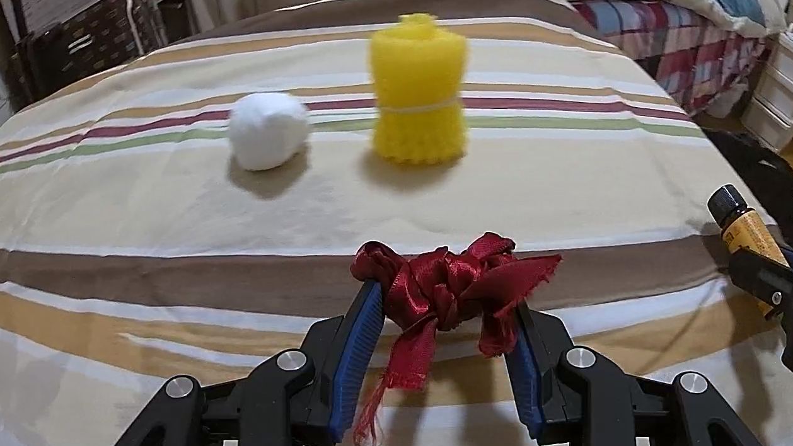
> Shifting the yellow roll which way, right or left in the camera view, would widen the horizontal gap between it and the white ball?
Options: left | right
right
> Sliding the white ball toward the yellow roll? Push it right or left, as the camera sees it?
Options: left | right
right
